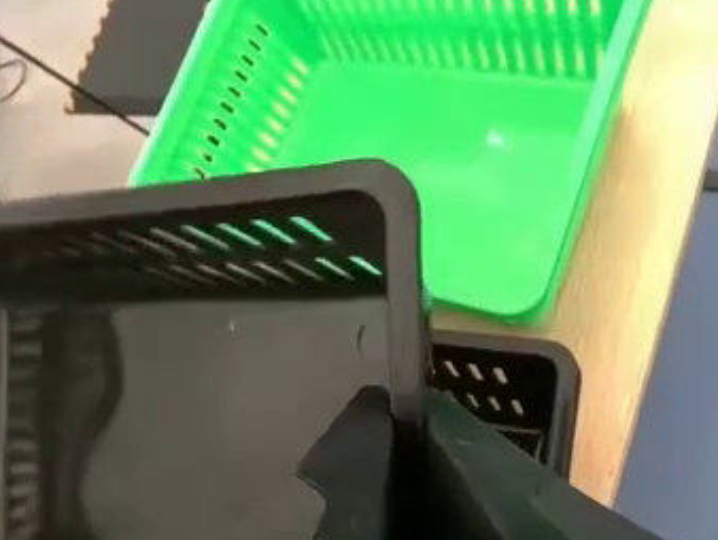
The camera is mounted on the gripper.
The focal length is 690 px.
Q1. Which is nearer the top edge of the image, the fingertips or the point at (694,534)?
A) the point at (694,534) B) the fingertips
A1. B

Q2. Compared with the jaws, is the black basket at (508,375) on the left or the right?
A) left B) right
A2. B

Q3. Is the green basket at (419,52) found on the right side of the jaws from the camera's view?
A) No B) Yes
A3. B

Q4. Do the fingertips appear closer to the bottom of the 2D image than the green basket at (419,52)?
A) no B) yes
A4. B

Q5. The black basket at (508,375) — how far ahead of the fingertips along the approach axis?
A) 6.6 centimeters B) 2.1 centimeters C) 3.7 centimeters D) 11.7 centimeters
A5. A

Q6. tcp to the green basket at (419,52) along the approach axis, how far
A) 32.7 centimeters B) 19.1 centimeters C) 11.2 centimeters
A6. B

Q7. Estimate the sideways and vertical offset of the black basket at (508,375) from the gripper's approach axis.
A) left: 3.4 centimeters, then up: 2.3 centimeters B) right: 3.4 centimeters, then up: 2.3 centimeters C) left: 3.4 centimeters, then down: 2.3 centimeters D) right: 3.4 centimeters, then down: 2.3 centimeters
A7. D

